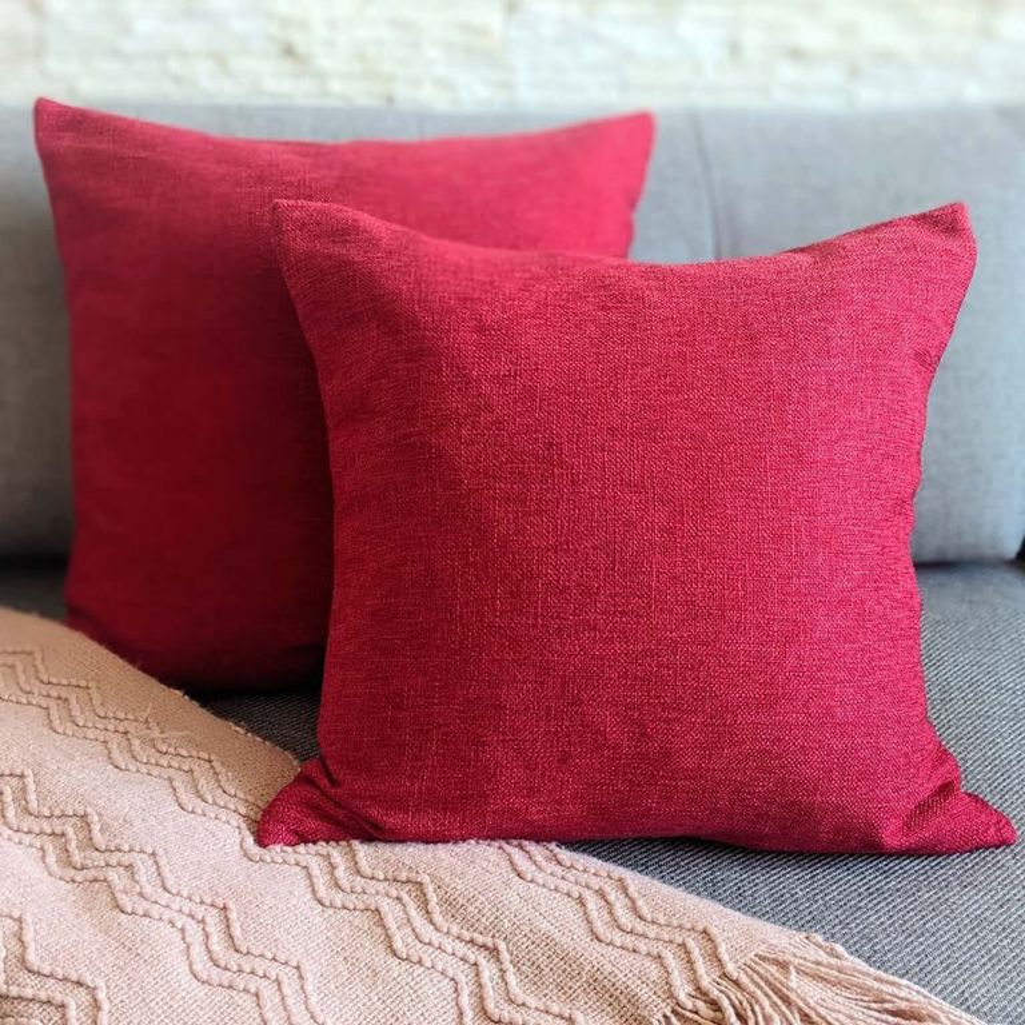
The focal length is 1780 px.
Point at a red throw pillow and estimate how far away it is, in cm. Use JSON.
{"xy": [627, 539], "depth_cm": 107.2}
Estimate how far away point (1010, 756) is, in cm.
124.0
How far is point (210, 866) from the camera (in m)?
1.08
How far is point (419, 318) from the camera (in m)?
1.11
